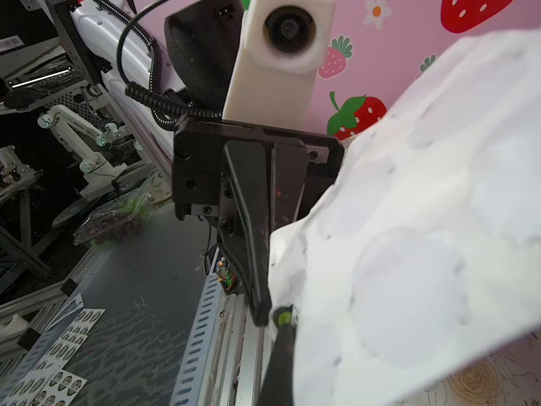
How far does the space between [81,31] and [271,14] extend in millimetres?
342

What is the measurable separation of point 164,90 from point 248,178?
0.754ft

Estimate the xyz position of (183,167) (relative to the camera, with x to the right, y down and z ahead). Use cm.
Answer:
(-4.7, -1.9, 15.6)

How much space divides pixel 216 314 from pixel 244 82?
1.159ft

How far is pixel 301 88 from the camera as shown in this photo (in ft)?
0.459

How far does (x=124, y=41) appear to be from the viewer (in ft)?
1.071

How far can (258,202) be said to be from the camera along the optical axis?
12.6cm

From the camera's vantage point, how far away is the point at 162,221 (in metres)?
0.758

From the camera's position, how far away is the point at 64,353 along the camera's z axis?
20.80 inches

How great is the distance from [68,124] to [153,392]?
3.887 feet

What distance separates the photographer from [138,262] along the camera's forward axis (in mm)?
649

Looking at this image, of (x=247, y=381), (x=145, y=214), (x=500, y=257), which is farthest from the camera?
(x=145, y=214)

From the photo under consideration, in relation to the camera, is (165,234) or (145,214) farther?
(145,214)

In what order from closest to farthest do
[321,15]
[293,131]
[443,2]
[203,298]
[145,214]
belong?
[321,15], [293,131], [203,298], [443,2], [145,214]

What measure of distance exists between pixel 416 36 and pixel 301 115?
24.36 inches

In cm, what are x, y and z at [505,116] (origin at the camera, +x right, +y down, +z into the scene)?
(4.0, -1.4, 4.3)

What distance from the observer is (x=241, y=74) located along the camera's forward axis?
13.8 centimetres

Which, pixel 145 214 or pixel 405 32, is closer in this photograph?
pixel 405 32

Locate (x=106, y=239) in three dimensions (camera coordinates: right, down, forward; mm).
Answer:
(-420, 83, 774)

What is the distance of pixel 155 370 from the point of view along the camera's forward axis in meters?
0.402

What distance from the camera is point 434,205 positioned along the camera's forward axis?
0.166 ft

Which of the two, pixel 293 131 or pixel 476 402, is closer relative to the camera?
pixel 293 131

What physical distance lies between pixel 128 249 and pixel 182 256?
8.52 inches
